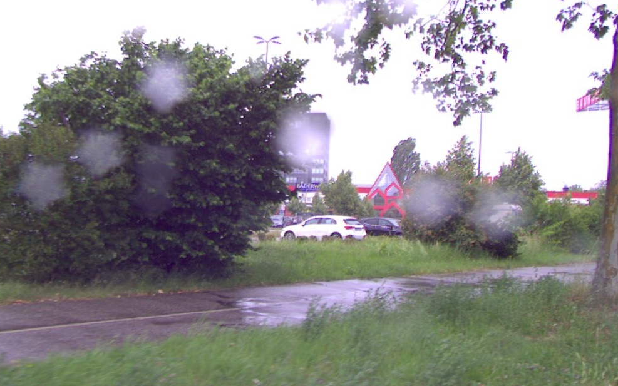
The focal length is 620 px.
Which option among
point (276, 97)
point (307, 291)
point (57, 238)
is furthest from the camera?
point (276, 97)

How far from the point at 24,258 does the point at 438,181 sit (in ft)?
53.3

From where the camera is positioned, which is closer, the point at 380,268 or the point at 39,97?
the point at 39,97

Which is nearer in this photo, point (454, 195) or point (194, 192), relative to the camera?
point (194, 192)

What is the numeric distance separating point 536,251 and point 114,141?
1961cm

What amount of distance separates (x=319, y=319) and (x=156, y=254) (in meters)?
6.66

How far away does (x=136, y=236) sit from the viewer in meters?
11.9

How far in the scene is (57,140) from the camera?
10400 mm

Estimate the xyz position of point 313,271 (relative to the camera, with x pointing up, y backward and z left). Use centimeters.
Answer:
(-186, -1529, -8)

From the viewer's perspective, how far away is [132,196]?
36.5 feet

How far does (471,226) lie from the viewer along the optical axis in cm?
2310

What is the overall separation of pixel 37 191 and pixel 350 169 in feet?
159

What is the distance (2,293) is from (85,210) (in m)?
2.13

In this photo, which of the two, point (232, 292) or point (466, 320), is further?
point (232, 292)

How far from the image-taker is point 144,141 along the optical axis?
438 inches

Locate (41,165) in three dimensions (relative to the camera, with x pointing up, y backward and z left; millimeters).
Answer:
(468, -10123, 4562)

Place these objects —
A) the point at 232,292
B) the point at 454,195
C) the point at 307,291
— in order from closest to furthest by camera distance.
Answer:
the point at 232,292 → the point at 307,291 → the point at 454,195

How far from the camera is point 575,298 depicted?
381 inches

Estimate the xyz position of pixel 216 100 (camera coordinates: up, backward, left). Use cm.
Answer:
(174, -1205, 181)

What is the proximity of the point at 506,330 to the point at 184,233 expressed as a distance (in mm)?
6932

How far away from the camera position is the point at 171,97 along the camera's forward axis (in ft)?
36.6

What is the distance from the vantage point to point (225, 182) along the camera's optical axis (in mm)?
12331

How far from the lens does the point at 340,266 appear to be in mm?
17611
